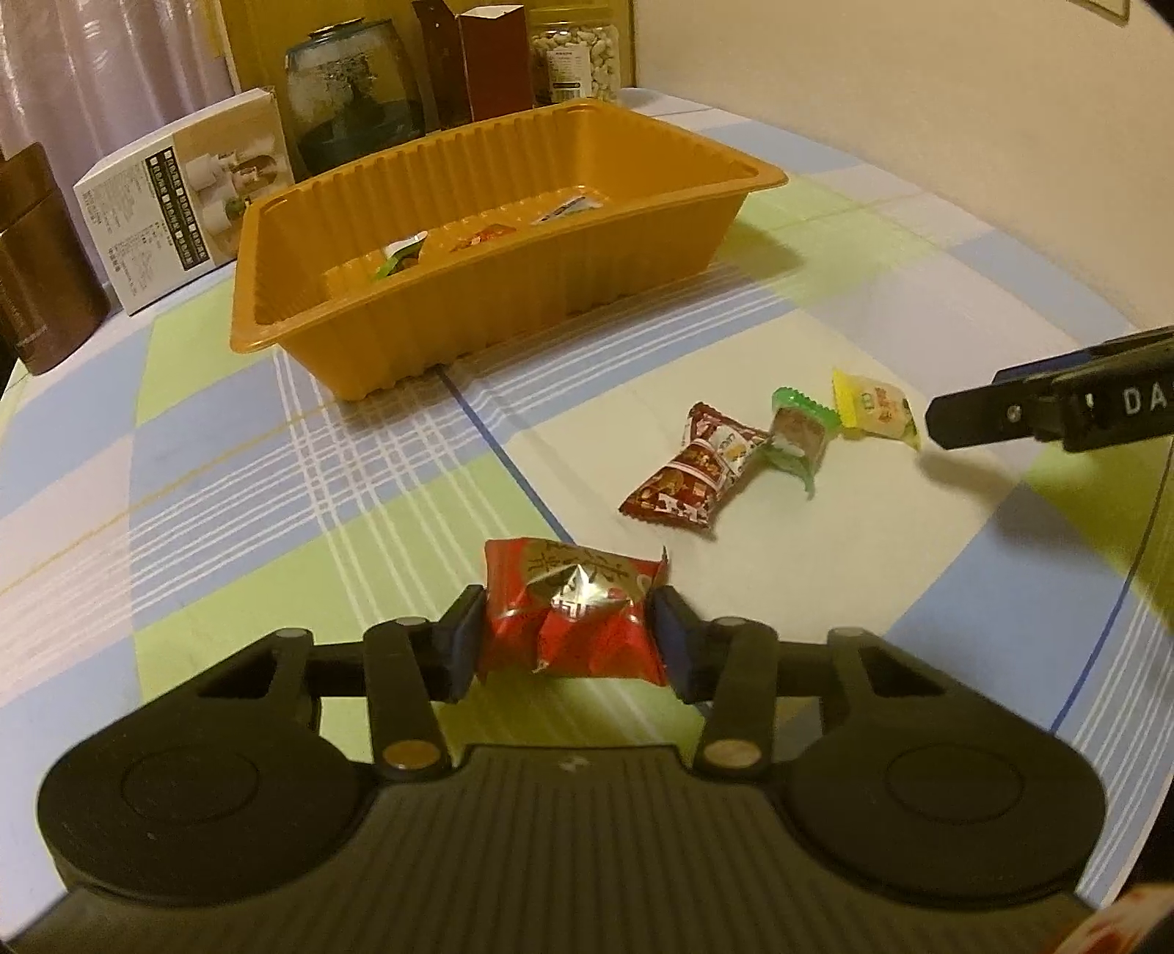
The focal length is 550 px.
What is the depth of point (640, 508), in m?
0.18
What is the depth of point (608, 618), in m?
0.14
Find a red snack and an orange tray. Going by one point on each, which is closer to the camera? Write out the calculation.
Red snack: at (690, 485), depth ~ 17.7 cm
Orange tray: at (467, 187), depth ~ 34.7 cm
Depths: 17.7 < 34.7
Closer to the camera: red snack
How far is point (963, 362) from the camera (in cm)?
23.1
